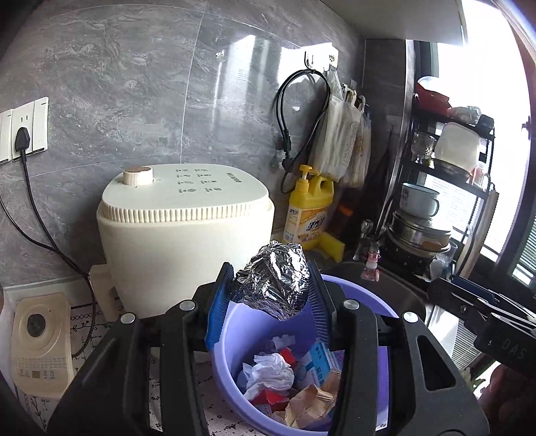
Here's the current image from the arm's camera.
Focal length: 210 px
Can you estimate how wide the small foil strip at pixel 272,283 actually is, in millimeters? 34 mm
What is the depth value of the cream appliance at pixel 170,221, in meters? 0.149 m
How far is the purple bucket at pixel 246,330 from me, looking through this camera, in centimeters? 20.5 cm
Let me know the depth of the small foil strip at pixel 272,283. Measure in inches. 3.8 in
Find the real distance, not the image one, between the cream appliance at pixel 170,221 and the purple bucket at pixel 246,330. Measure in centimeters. 14.7 cm
